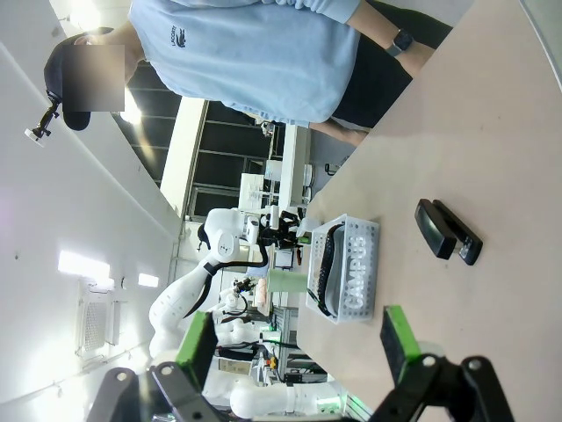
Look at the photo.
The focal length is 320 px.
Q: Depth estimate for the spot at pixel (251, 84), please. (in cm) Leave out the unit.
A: 69.2
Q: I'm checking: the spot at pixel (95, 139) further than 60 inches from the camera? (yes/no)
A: Yes
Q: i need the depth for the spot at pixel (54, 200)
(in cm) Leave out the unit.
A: 206.6
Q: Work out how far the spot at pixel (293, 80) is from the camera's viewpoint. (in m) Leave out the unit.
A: 0.668
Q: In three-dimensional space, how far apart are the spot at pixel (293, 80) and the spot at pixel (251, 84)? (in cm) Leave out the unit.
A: 10.0
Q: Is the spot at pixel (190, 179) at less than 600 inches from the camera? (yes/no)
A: Yes
